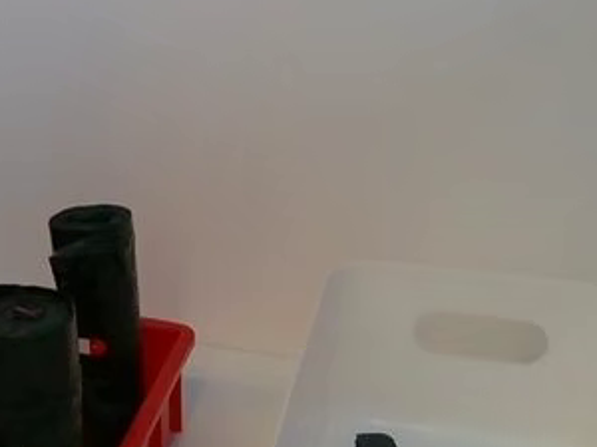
Q1. So how far away from us is point 480,388 in this picture? In mm, please.
A1. 523 mm

Q2. So how far away from us is point 353,326 in this picture? In mm, please.
A2. 514 mm

Q3. So how far away from us is point 363,273 in this picture? In mm, please.
A3. 507 mm

Q4. So how far away from us is point 295,78 in this picture? In mm, please.
A4. 535 mm

Q5. So how far away from us is point 128,92 in this picture? In mm, please.
A5. 555 mm

